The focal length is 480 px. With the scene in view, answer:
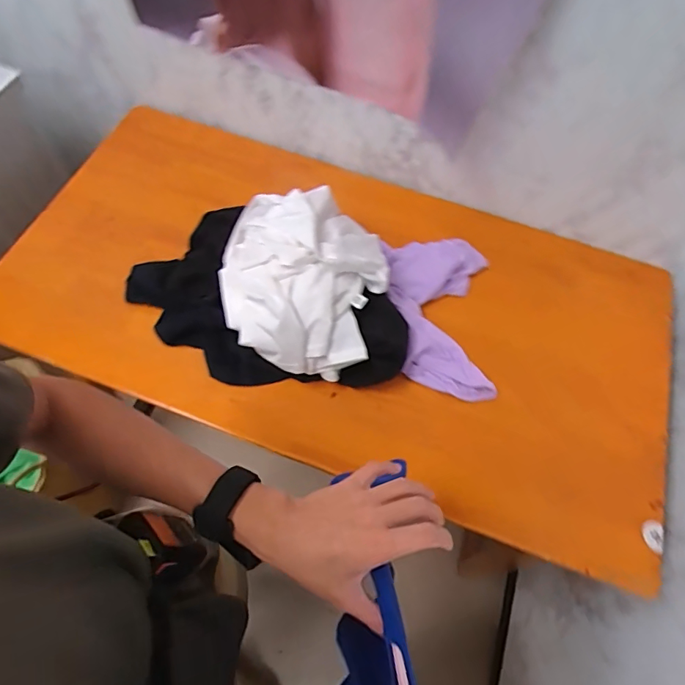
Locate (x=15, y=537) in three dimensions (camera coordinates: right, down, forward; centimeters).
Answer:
(-17.1, 10.1, 25.1)

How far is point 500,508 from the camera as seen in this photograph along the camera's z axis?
2.420ft

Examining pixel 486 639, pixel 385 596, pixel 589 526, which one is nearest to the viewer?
pixel 385 596

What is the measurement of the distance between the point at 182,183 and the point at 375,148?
38.6cm

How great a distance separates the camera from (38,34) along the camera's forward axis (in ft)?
3.071

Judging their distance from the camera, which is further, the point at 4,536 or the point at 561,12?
the point at 561,12

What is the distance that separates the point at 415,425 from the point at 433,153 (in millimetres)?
488

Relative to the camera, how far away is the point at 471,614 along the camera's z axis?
1.306 meters

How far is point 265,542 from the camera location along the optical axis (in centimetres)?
38.4

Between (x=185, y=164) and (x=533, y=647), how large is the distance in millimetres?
1299

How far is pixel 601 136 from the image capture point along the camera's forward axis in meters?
0.746

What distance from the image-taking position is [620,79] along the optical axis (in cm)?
66.0

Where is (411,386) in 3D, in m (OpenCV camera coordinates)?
(0.112, 0.071, 0.791)

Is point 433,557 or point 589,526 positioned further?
point 433,557

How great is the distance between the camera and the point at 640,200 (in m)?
0.833

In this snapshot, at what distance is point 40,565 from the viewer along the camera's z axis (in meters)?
0.261

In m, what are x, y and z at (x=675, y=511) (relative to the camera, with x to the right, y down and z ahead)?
(0.552, 0.278, 0.816)

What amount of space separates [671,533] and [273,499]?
74.7 cm

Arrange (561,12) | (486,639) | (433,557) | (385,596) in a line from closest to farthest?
(385,596)
(561,12)
(486,639)
(433,557)

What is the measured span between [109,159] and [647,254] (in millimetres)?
1077

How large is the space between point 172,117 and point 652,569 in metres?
1.164

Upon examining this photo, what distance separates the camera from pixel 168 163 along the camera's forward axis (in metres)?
0.944

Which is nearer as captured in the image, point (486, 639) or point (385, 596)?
point (385, 596)
